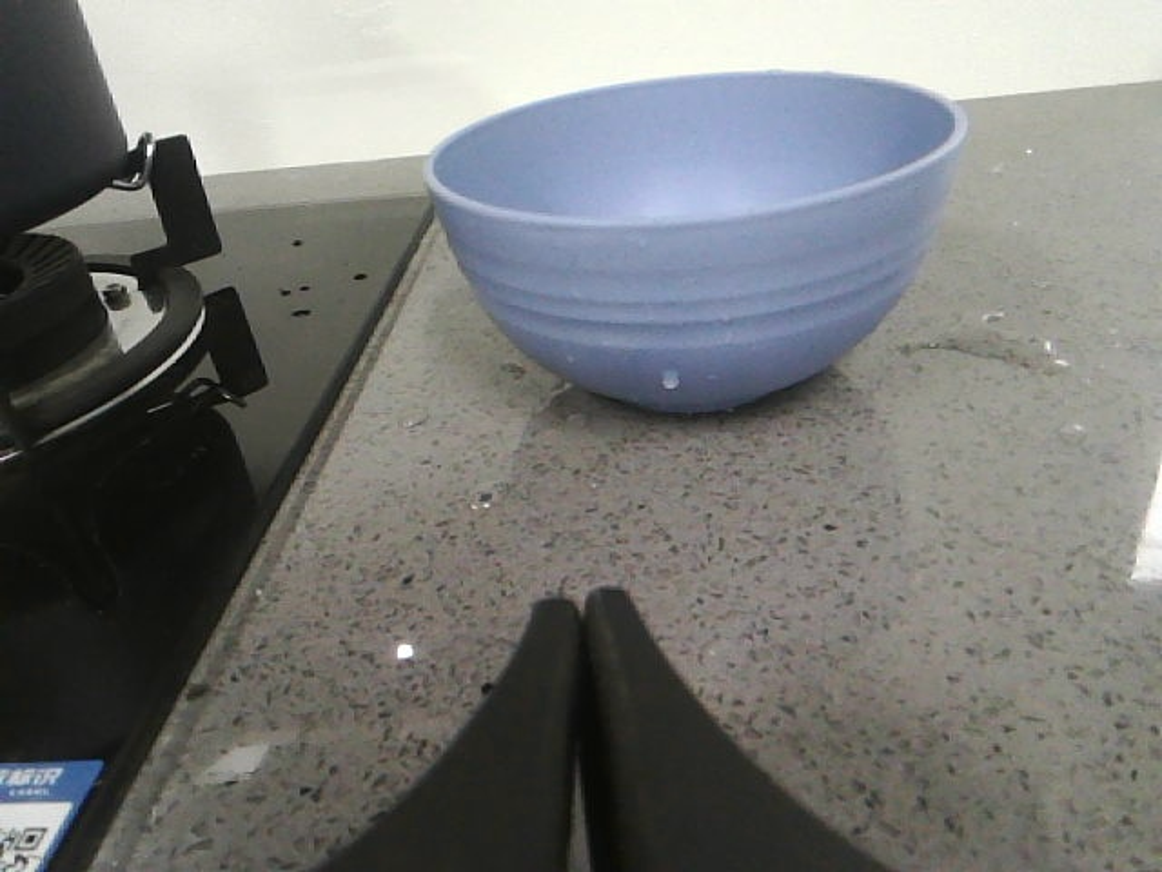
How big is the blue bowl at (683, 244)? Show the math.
Actual size ≈ 12.0 cm
Edges: (461, 265), (936, 222)
Size in pixels = √((936 − 461)² + (265 − 222)²) = 477 px
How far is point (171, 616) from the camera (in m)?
0.20
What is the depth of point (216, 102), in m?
0.55
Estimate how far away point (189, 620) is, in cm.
20.2
